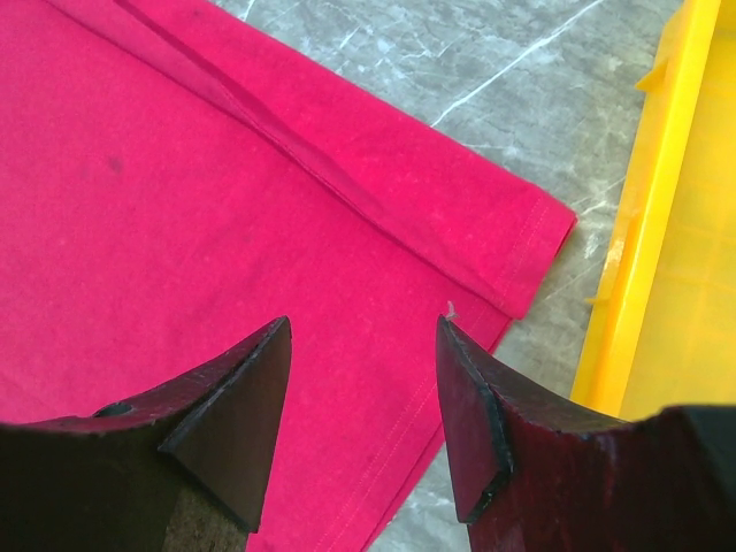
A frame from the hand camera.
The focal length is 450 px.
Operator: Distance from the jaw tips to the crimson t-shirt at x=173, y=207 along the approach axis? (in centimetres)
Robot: 12.4 centimetres
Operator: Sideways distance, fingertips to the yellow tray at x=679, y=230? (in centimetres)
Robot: right: 17.8 centimetres
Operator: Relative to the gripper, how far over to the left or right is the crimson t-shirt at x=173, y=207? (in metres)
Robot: left: 0.120 metres
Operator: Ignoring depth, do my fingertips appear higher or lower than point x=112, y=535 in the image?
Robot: higher
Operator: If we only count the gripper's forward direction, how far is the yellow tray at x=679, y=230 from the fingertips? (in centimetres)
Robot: 10.4 centimetres
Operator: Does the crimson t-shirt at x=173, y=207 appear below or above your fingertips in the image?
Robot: above
